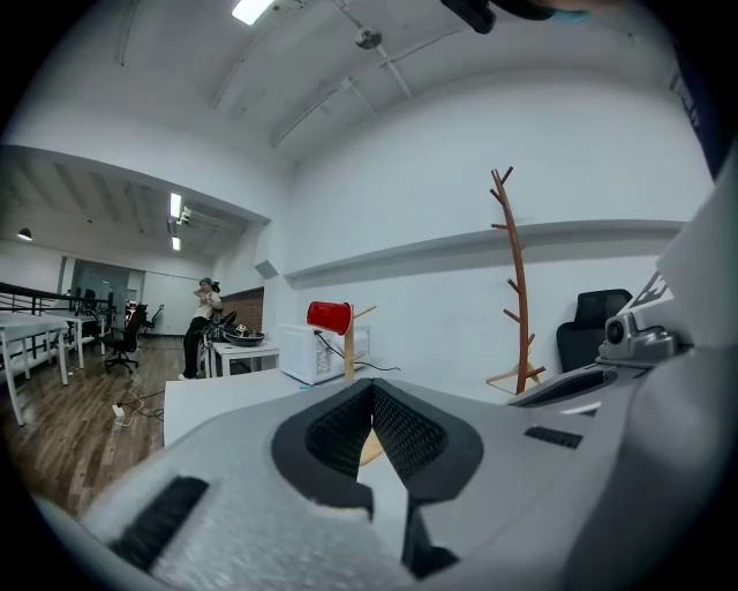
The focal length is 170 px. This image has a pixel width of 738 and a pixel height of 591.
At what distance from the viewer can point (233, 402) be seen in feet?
1.479

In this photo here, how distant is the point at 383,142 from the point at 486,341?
1694 millimetres

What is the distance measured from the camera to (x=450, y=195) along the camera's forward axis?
2.891ft

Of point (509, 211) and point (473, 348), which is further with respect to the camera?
point (473, 348)

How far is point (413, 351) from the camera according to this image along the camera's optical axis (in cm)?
103.1

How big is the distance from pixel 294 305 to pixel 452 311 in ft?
5.253

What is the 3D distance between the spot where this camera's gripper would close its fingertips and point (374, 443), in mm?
367

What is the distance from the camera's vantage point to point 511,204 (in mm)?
690

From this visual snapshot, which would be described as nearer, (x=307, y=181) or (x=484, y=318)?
(x=484, y=318)

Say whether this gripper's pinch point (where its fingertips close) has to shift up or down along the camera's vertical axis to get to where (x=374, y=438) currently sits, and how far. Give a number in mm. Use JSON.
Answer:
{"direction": "down", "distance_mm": 295}

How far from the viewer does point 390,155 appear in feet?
3.836

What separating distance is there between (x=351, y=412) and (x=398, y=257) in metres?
1.167

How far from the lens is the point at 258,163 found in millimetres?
1616

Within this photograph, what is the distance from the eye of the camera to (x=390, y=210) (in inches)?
43.63

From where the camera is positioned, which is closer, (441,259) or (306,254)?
(441,259)

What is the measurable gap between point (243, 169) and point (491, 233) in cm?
243.1

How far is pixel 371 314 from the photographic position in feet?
4.098

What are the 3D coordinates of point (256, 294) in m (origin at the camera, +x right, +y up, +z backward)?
(-1.870, -0.034, -2.626)

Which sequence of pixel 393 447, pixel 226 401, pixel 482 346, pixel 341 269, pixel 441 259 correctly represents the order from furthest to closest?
1. pixel 341 269
2. pixel 441 259
3. pixel 482 346
4. pixel 226 401
5. pixel 393 447

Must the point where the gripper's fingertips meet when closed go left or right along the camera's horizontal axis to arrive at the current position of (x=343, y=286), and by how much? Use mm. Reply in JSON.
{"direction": "left", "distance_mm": 221}

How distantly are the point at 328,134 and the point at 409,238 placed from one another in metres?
1.896

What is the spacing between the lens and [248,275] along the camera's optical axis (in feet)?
8.705

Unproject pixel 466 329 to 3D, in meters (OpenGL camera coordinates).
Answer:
(0.543, -0.203, -0.877)

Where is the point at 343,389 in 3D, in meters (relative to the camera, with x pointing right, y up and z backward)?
(-0.015, -0.057, -0.094)

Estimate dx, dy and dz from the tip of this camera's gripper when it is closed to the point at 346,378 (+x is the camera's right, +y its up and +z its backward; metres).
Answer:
(-0.056, -0.134, -0.249)

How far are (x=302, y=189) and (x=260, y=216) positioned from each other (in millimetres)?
602

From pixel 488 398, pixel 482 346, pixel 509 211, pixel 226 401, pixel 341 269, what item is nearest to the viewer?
pixel 226 401
